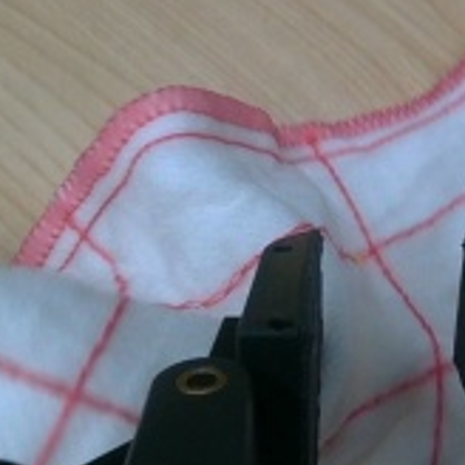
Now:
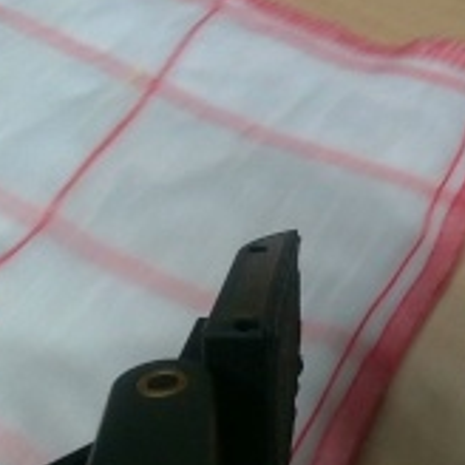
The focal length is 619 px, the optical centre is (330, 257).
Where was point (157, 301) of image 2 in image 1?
[423, 283]
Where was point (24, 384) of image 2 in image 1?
hidden
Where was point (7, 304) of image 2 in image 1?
hidden
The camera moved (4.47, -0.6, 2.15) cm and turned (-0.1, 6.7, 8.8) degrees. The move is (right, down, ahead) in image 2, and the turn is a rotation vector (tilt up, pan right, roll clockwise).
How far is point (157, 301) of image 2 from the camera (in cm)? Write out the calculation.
Match in image 1: (423, 283)
Lens distortion: small
With the camera's turn undone = (423, 283) rotated by (0.1, -6.7, -8.8) degrees = (353, 273)
Parallax in x = 353 − 157 = 196 px
Pixels from centre = 353 − 330 = 23 px
Depth = (focal length × move right − pixels from centre × move ahead) / parallax = (619 × 4.47 − 23 × 2.15) / 196 = (2766.93 − 49.45) / 196 = 2717.48 / 196 = 13.9 cm
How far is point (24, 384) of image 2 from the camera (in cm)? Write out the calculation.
Match in image 1: hidden, so can't triangulate
Depth by eye ≈ 12.9 cm
